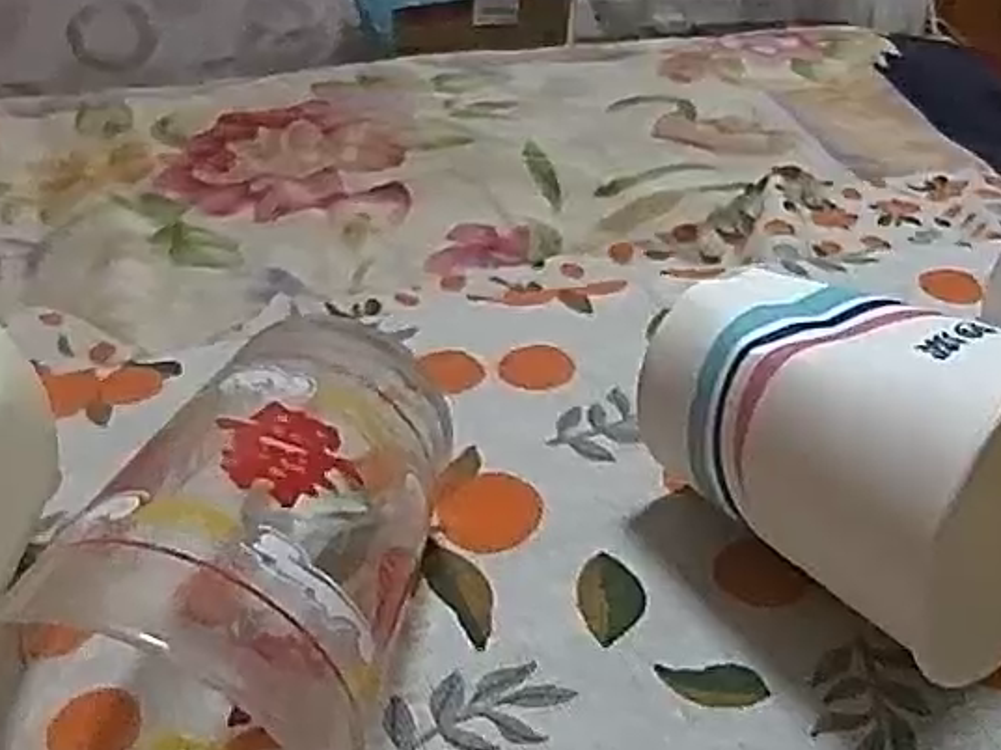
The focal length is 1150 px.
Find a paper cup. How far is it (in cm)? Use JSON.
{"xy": [931, 463], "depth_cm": 18.9}
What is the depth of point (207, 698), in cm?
21.0
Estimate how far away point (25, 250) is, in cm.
91.6
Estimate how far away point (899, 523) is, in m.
0.193
